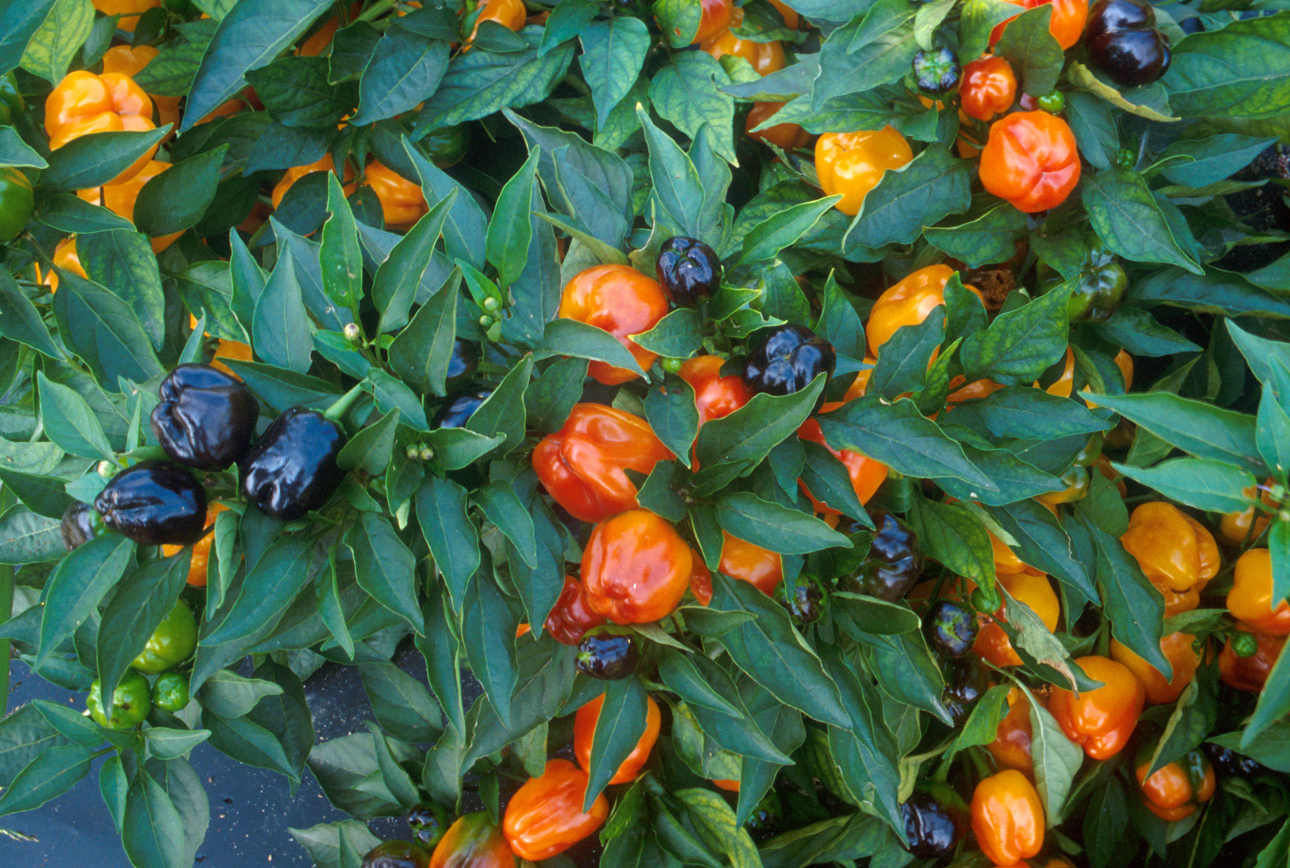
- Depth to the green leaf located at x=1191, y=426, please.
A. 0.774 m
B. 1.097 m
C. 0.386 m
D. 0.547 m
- C
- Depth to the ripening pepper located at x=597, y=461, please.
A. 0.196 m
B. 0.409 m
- B
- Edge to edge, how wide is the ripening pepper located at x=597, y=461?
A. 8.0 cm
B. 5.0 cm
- B
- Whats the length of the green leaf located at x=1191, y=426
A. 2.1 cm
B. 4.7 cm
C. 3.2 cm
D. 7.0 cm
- D
